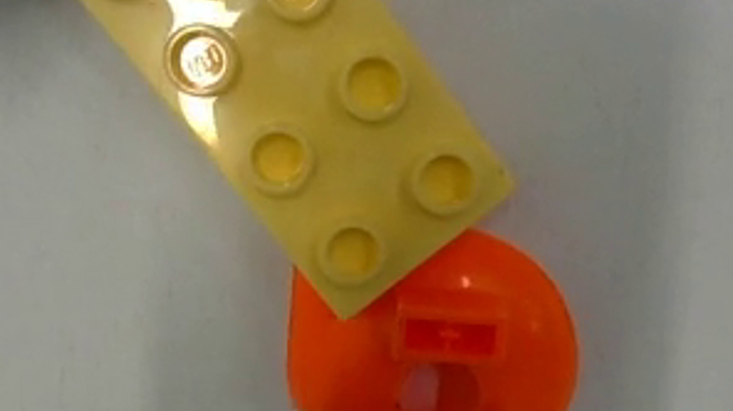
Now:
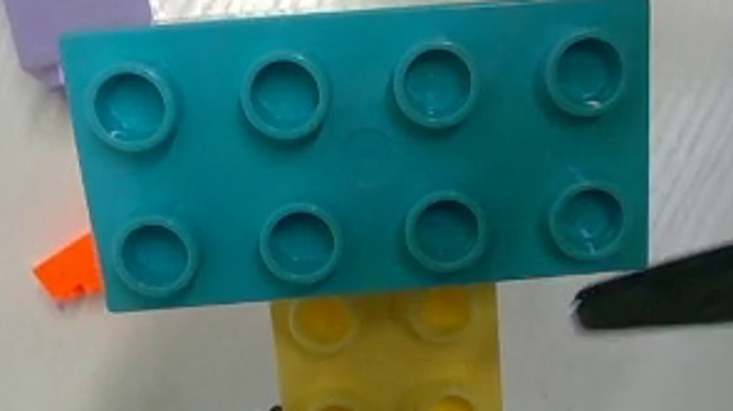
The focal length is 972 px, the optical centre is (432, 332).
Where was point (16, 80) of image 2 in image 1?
out of view
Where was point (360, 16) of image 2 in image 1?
out of view
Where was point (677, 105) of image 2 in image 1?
out of view
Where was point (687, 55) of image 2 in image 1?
out of view
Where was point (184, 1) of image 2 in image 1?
out of view
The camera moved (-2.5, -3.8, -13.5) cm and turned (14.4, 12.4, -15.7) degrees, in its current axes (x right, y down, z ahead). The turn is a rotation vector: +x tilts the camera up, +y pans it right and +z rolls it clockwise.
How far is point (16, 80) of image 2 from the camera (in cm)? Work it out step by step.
Match in image 1: out of view, so can't triangulate
Depth by eye ≈ 24.5 cm
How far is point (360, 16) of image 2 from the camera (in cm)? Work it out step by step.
Match in image 1: out of view, so can't triangulate
Depth by eye ≈ 10.3 cm
